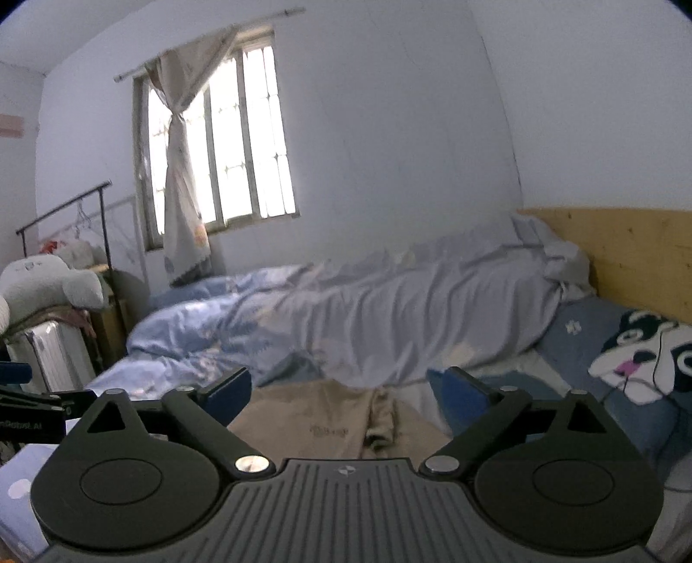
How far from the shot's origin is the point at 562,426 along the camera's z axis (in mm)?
60

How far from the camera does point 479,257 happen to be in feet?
3.692

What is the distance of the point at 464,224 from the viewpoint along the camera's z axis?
1.485 metres

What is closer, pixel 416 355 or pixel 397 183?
pixel 416 355

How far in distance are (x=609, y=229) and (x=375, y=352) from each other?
34.80 inches

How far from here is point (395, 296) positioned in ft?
3.608

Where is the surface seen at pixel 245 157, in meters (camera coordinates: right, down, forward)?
(-0.537, -0.723, 1.571)

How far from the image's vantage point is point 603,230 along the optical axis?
0.815m

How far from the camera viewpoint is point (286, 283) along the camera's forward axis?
1.326 m

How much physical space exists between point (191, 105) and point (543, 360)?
6.432 feet

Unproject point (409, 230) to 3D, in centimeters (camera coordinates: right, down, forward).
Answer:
(30.4, -29.7, 150.5)

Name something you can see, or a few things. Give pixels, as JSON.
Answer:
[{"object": "wooden headboard", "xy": [627, 256]}, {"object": "dog-print pillow", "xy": [640, 360]}]

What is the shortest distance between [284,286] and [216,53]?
1.349 metres

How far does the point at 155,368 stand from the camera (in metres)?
1.042

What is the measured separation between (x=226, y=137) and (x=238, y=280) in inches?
31.95

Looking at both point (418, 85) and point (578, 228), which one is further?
point (418, 85)

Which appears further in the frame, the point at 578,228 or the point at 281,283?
the point at 281,283

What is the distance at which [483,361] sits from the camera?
0.847 meters
